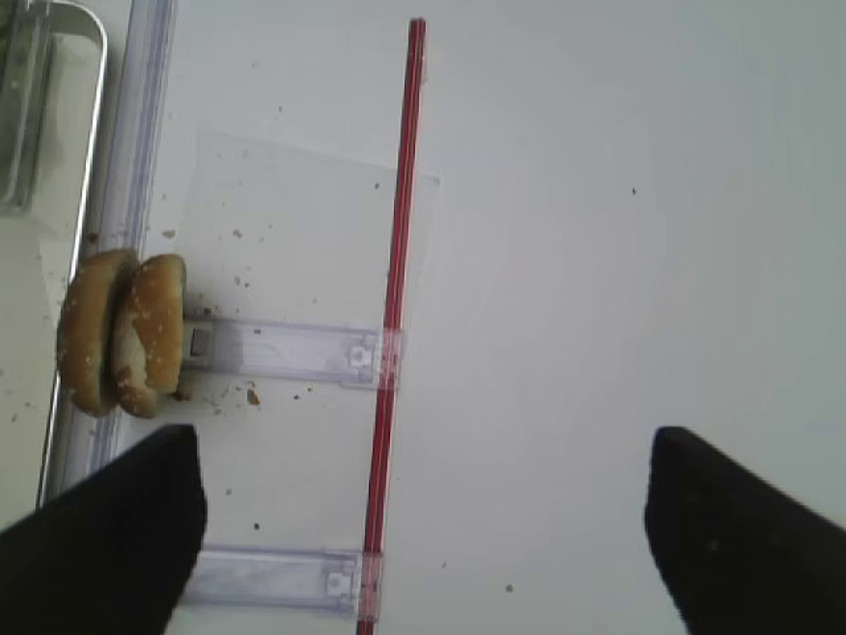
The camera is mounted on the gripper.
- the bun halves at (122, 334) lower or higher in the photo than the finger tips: higher
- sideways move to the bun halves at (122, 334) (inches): left 6
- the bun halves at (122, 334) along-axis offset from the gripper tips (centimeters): 19
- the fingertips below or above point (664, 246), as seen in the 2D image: below
